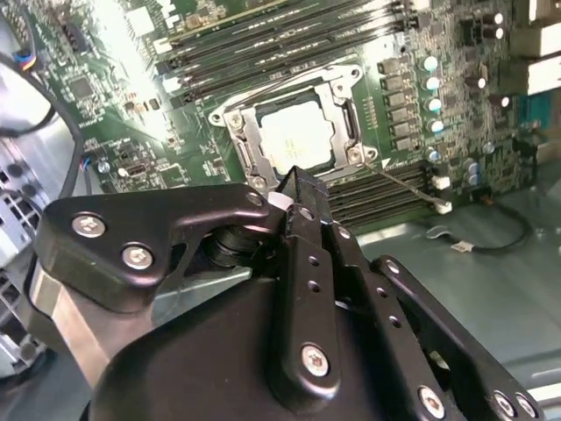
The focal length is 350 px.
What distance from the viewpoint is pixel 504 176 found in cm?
25.9

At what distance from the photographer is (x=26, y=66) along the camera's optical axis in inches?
7.80

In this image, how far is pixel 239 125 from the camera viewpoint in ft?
0.76

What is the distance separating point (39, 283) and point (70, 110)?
0.20m

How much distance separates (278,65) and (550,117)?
182 millimetres

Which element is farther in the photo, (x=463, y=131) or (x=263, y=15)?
(x=463, y=131)

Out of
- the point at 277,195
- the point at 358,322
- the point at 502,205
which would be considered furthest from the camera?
the point at 502,205

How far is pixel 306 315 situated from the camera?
0.244 ft

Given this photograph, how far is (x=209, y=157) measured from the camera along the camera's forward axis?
9.68 inches

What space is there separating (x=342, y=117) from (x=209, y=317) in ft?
0.61

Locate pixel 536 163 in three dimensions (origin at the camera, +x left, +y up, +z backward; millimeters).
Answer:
(-172, 30, -230)

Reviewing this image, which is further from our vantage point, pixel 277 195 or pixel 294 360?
pixel 277 195

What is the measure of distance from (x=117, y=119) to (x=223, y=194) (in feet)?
0.53

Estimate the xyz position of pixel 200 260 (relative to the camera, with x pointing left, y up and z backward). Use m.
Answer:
(0.025, -0.016, -0.110)

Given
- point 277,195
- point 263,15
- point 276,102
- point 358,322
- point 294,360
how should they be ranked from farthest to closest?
1. point 276,102
2. point 263,15
3. point 277,195
4. point 358,322
5. point 294,360

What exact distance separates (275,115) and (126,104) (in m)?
0.10

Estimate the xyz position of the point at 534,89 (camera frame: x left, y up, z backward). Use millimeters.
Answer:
(-151, 70, -203)

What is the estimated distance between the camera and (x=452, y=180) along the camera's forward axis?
259mm

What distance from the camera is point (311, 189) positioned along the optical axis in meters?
0.16

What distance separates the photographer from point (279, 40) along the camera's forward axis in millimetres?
211

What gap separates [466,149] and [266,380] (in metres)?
0.24

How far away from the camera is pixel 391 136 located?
0.795 feet

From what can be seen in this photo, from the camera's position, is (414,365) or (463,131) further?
(463,131)
